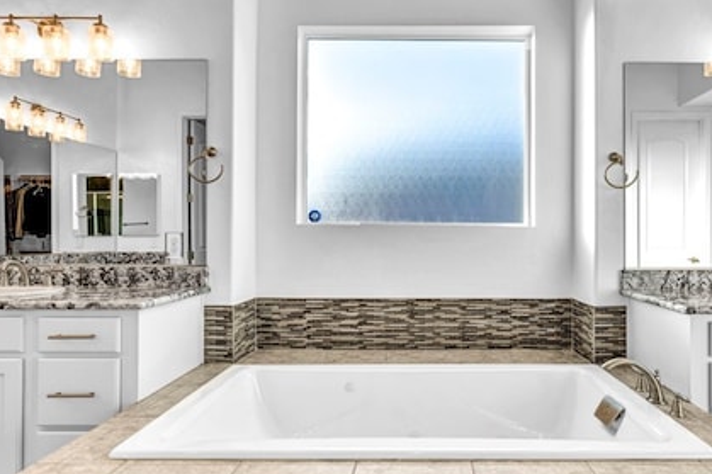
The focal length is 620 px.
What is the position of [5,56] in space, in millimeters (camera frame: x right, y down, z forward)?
(-1527, -792, 2871)

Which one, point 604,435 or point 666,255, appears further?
point 666,255

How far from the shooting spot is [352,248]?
3.09 m

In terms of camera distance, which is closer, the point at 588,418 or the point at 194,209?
the point at 588,418

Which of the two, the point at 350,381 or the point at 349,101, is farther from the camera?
the point at 349,101

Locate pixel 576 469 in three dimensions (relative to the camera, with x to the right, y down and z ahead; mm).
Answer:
(548, 578, 1481)

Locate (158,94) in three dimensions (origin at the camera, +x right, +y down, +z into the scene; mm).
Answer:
(-880, -644, 2881)

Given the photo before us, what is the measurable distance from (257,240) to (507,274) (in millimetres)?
1256

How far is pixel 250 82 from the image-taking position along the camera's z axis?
3.03m

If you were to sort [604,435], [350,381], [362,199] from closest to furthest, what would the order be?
[604,435], [350,381], [362,199]

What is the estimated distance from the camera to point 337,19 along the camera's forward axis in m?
3.08

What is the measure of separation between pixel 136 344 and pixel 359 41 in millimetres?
1807

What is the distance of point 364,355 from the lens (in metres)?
2.90

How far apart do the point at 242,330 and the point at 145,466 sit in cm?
133

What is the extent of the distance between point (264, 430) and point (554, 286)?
1539mm

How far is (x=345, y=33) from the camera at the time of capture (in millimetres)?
3102

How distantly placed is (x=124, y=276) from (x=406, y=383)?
4.54ft

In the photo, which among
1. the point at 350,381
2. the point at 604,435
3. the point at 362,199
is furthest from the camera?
the point at 362,199

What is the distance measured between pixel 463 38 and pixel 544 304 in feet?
4.59

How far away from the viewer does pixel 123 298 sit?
2468 mm

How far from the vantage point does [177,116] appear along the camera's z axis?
2.88 metres

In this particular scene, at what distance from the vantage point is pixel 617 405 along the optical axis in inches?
76.1

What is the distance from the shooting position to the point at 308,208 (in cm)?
314
